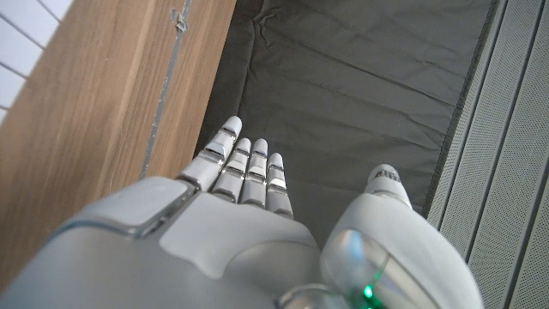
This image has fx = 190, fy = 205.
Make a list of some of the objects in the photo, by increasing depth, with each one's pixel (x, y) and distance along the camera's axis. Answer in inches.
dark gray fabric sheet: [341, 89], 24.6 in
perforated metal panel: [475, 169], 47.2 in
perforated metal panel: [439, 202], 51.3 in

